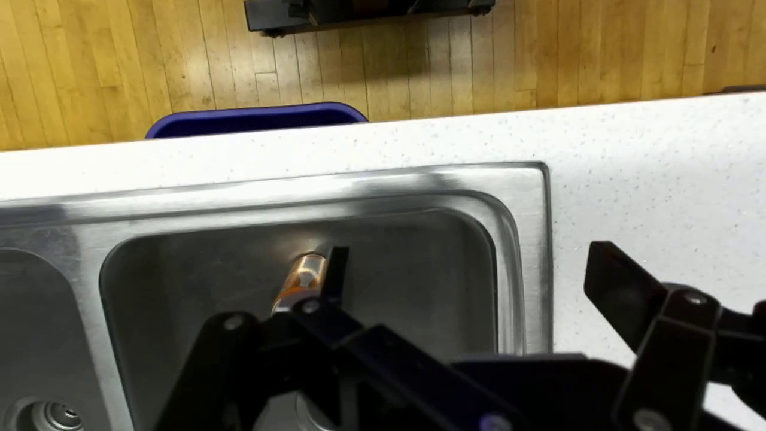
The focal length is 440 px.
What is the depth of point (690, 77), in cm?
127.1
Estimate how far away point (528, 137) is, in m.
0.38
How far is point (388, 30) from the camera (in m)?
1.20
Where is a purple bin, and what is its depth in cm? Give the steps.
Pixel: (257, 118)
Edge pixels: (150, 127), (357, 110)
Size in the image = √((357 − 150)² + (127 − 110)²) = 208 px
Real size ≈ 33.0 cm
Depth = focal length × real size ÷ size in the image = 440 × 33.0 ÷ 208 = 69.8 cm
